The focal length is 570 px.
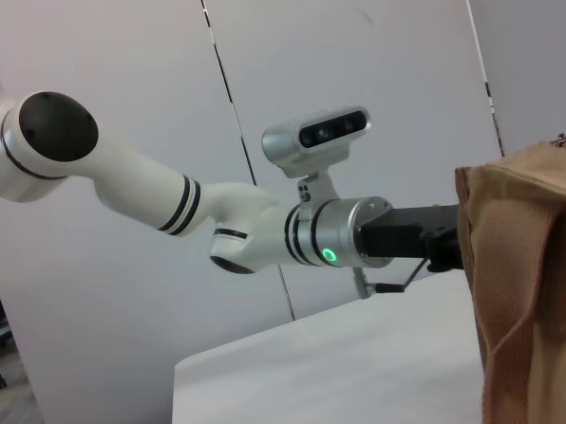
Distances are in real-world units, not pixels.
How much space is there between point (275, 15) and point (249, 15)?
40 mm

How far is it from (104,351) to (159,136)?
344 mm

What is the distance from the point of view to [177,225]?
0.610m

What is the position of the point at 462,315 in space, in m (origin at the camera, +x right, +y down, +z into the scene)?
(0.236, 0.136, 0.752)

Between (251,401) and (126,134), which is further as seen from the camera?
(126,134)

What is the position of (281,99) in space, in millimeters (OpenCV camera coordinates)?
(-2, -174, 887)

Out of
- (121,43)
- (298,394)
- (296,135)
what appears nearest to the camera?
(296,135)

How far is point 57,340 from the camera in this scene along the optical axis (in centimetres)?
88.9

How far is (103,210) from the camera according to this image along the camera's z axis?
878mm

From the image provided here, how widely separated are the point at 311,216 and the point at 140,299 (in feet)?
1.487

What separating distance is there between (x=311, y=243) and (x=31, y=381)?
58.6cm

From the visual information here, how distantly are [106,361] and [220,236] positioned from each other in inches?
15.50

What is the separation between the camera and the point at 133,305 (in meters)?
0.900

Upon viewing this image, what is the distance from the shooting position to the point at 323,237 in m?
0.527

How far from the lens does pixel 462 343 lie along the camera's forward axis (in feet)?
2.196

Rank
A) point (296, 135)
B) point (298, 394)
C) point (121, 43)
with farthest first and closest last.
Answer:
point (121, 43) > point (298, 394) > point (296, 135)

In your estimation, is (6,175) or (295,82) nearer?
(6,175)

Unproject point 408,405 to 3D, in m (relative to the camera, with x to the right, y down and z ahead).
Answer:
(0.125, 0.192, 0.569)

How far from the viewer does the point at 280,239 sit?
0.579 m

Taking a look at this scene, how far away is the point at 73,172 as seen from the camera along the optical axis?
55.3 cm

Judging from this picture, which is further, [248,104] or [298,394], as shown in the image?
[248,104]

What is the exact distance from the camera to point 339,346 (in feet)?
2.516

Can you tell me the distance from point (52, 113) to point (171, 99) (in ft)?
1.127
